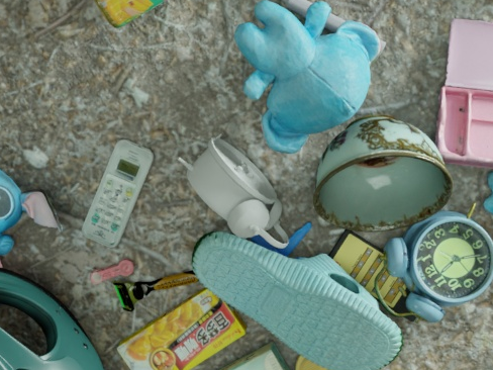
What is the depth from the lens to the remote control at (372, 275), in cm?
115.2
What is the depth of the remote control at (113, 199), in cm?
115.7
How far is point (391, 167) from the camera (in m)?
1.036
